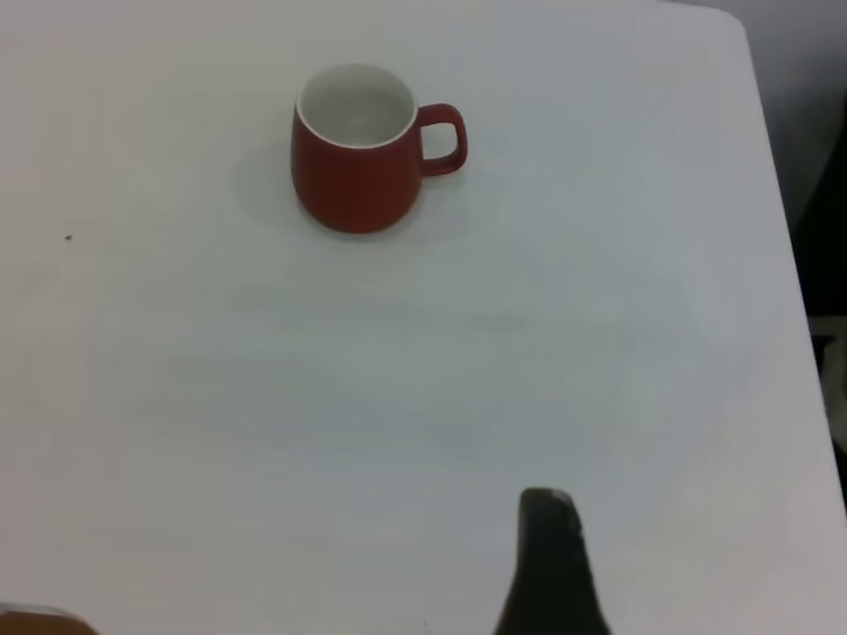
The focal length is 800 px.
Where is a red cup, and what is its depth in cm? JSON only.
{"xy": [360, 166], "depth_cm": 52.0}
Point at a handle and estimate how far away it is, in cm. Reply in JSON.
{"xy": [440, 113], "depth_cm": 57.1}
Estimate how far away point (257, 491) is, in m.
0.473
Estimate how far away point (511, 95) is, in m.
0.645
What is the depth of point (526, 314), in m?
0.542
